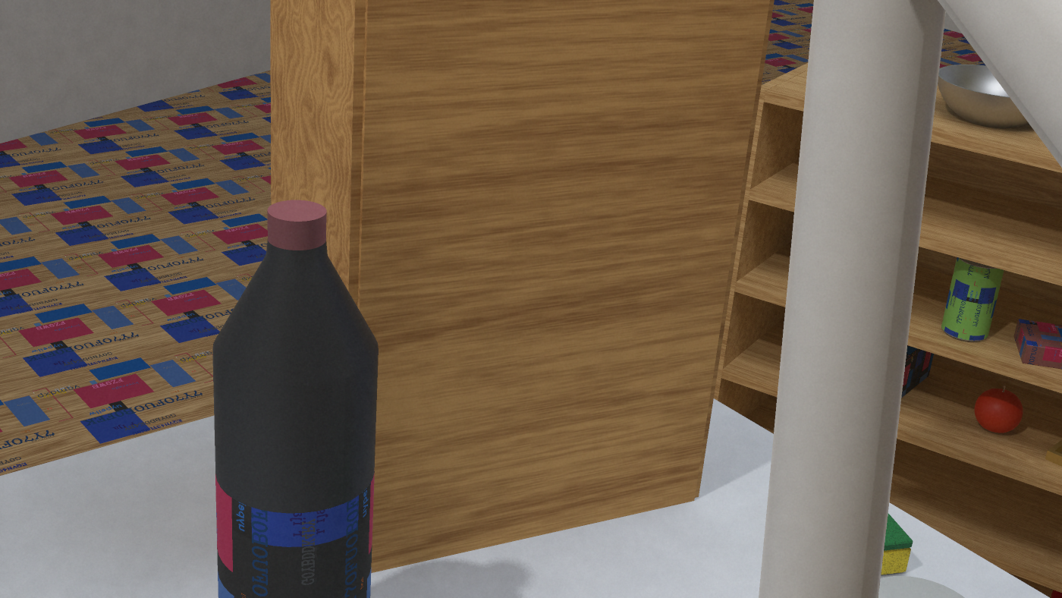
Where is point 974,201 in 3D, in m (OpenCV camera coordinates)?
(0.665, -0.146, 2.049)

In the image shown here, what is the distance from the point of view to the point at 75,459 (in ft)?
3.41

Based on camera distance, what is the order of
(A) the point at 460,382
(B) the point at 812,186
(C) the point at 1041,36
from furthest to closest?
1. (A) the point at 460,382
2. (B) the point at 812,186
3. (C) the point at 1041,36

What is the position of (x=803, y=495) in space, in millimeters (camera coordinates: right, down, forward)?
(98, 71, 491)

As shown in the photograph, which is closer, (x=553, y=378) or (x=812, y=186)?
(x=812, y=186)

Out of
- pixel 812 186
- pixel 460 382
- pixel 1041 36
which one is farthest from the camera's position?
pixel 460 382

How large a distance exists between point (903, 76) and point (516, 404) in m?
0.52

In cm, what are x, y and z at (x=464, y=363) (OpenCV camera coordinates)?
(-4.4, 4.2, 90.2)

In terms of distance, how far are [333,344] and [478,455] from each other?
0.846 ft

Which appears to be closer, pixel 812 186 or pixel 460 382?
pixel 812 186

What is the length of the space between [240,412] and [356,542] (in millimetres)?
107

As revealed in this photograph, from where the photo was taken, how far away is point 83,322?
2.81 m

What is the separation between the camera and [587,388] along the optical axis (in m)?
0.96

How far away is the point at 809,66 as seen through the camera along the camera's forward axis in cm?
47.3

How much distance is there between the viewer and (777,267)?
2.15 m

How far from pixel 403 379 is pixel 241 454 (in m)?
0.18

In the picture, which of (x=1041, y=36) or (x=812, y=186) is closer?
(x=1041, y=36)

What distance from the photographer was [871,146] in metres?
0.46

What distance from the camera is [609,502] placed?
3.327 feet

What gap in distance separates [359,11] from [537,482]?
371 mm

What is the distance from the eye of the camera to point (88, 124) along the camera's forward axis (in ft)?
12.91

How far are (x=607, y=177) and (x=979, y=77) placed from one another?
1246mm

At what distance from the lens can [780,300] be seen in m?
2.05
